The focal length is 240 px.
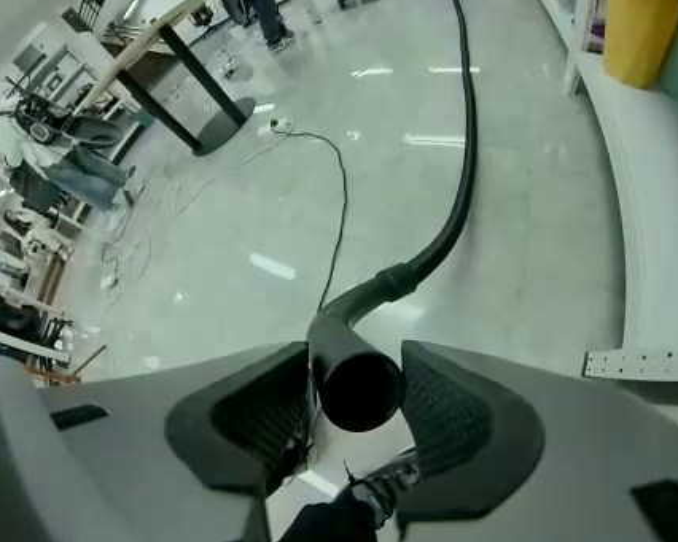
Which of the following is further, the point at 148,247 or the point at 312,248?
the point at 148,247

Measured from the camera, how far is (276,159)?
1.014m

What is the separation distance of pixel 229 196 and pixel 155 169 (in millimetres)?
1379

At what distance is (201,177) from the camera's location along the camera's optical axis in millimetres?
1259

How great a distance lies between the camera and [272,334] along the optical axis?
2.387ft

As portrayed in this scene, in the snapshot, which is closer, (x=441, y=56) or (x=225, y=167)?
(x=441, y=56)

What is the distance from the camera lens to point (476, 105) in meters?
0.681

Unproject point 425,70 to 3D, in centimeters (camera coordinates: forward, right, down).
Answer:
(84.5, 40.7, -92.5)

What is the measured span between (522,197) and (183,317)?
1.255m

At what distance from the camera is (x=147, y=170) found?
182.0cm

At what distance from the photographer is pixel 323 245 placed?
2.481ft

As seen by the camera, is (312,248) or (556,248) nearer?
(556,248)

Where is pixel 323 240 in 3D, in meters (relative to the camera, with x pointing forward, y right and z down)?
(0.763, -0.049, -0.095)

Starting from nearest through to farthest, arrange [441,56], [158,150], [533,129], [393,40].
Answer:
[533,129] → [441,56] → [393,40] → [158,150]

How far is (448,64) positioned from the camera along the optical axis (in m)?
0.807

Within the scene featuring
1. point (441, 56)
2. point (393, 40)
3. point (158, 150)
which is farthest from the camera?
point (158, 150)

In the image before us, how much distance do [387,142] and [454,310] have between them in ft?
2.064

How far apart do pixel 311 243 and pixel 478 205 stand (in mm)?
520

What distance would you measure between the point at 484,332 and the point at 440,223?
0.307m

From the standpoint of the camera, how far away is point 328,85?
43.08 inches

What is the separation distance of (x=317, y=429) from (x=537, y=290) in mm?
633

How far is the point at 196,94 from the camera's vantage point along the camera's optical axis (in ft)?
7.227

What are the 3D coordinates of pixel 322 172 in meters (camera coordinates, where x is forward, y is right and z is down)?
(0.869, -0.067, -0.375)
